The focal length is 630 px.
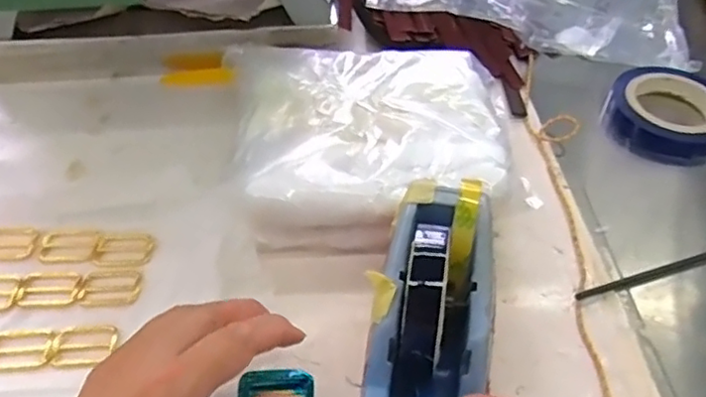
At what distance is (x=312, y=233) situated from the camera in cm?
49.3

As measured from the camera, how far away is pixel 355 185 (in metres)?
0.48

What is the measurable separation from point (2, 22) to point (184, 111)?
205 millimetres

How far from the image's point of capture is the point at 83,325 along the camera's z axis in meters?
0.47

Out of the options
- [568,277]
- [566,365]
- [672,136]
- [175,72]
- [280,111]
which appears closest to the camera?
[566,365]

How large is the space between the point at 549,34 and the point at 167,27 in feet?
1.35

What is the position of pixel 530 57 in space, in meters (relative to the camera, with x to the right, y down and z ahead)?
(0.191, -0.152, 0.676)

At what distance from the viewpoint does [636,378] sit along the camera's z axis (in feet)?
1.41

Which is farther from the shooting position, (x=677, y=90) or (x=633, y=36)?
(x=633, y=36)

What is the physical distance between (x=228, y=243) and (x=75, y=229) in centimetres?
15.0

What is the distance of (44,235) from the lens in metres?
0.52

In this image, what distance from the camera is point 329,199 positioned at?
47.4 centimetres

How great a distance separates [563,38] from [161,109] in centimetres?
44.1

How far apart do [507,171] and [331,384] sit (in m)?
0.20

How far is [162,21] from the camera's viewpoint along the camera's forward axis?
645mm

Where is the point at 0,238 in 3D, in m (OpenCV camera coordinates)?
(-0.291, 0.033, 0.520)

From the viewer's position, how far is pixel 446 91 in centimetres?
56.5

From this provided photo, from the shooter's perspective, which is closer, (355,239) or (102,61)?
(355,239)

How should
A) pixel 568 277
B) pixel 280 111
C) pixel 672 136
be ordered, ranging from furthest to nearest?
pixel 672 136, pixel 280 111, pixel 568 277

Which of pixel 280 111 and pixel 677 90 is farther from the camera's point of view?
pixel 677 90

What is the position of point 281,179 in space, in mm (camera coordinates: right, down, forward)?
(-55, -15, 479)

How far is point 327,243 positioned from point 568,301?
0.19 metres

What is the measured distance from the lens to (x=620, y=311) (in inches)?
18.40
